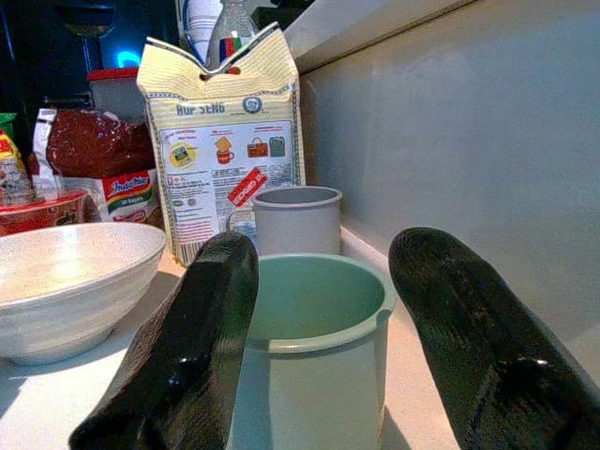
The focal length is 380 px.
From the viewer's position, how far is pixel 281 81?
0.379m

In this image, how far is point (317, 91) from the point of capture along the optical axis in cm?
42.0

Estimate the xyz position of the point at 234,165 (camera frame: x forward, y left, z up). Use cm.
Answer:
(38.3, 6.5, 5.4)

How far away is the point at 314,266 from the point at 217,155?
0.215 m

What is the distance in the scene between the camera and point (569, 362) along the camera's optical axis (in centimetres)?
5.9

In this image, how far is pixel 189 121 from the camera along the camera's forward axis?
1.182 ft

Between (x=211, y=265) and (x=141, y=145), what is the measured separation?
412 mm

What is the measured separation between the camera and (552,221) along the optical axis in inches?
6.21

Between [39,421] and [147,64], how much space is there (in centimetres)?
31.3

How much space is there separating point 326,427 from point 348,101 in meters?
0.280

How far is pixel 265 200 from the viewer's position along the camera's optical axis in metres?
0.386

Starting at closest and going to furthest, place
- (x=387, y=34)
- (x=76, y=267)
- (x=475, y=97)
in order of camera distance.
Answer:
(x=475, y=97) → (x=387, y=34) → (x=76, y=267)

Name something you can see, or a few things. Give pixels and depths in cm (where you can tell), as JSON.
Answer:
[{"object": "tall cream bag", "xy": [225, 142], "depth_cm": 37.3}, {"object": "grey mug", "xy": [295, 219], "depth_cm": 32.9}, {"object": "green cup", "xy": [313, 327]}]

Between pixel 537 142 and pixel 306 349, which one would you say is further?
pixel 537 142

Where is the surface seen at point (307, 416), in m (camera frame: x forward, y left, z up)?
(0.129, -0.003, -0.067)

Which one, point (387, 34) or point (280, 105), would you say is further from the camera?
point (280, 105)

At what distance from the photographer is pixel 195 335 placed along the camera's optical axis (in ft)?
0.203

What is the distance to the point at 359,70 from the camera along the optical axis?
0.312 m
